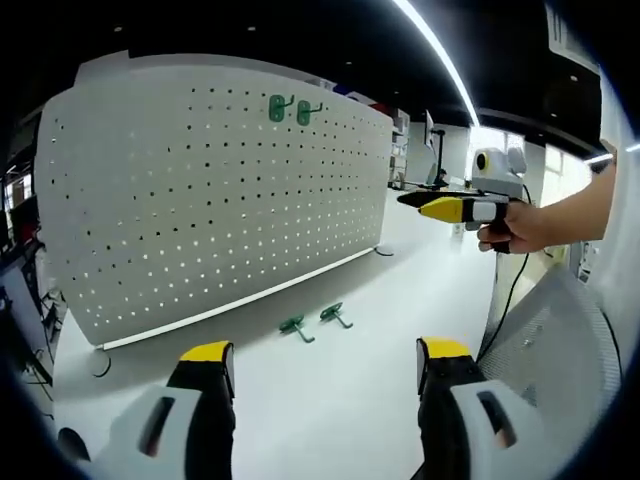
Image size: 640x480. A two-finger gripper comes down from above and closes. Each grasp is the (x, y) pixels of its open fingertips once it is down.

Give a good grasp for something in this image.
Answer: [[270, 328], [309, 327]]

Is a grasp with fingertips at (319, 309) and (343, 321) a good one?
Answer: Yes

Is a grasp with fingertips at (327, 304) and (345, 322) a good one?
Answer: Yes

